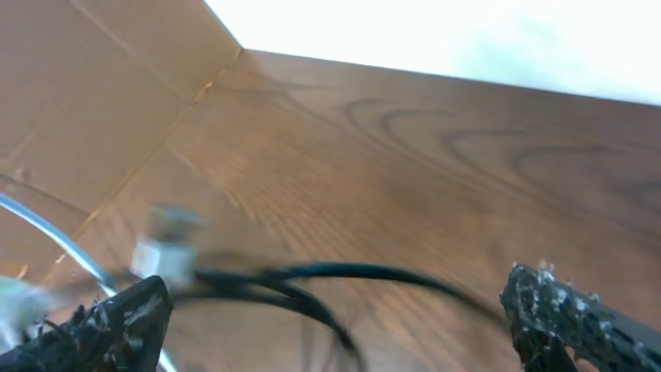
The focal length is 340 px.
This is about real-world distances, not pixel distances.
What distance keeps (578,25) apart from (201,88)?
847mm

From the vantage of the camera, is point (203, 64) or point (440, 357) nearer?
point (440, 357)

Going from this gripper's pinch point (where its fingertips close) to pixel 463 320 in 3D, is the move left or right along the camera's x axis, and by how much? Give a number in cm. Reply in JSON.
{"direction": "right", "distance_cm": 13.5}

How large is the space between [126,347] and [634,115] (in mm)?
475

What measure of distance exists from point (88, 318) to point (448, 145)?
43.9 centimetres

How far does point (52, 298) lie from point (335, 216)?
0.729 meters

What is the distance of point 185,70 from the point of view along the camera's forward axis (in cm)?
87.6

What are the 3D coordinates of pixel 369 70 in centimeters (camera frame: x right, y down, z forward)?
(7.7, -20.8, 61.3)

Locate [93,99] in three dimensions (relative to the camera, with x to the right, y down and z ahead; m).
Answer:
(-0.544, -0.197, 0.773)

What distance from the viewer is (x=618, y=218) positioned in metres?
0.312

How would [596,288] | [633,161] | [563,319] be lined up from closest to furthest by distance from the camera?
[563,319] < [596,288] < [633,161]

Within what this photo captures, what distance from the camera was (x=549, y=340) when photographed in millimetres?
82

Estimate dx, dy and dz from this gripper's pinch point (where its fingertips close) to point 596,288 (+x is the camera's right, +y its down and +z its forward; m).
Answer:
(0.238, 0.057, 0.198)

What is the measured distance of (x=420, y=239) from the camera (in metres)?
0.397

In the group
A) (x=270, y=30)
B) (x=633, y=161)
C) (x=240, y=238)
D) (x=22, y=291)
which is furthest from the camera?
(x=22, y=291)

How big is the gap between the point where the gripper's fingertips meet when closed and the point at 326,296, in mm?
340

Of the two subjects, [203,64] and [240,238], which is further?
[203,64]

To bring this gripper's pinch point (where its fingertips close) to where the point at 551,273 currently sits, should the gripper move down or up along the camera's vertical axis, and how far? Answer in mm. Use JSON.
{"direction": "down", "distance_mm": 49}

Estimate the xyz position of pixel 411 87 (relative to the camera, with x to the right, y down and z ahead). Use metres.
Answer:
(0.135, -0.156, 0.537)

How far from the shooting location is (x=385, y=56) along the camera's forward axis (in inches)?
22.31

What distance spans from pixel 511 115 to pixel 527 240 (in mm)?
170

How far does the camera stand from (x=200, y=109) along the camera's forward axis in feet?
2.902

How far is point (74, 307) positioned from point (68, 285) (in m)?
0.086

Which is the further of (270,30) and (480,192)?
(270,30)

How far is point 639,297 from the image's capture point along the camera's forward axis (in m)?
0.276

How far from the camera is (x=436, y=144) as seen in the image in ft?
1.498

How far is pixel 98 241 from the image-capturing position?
0.787 meters
